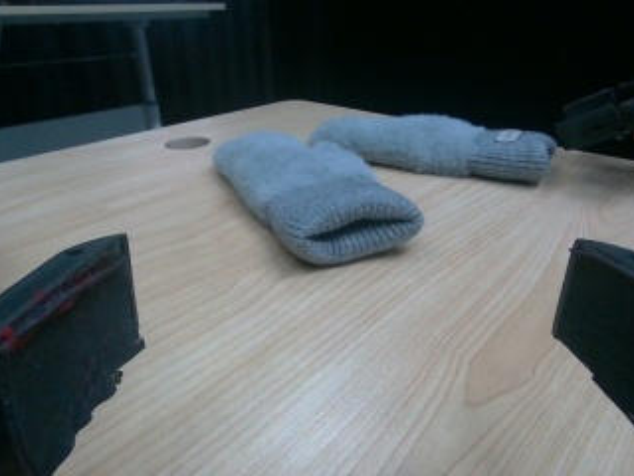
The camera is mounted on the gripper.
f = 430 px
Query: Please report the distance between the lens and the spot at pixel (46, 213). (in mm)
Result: approximately 315 mm
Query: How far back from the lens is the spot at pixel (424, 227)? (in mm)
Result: approximately 294 mm
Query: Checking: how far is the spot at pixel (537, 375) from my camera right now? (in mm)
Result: approximately 176 mm
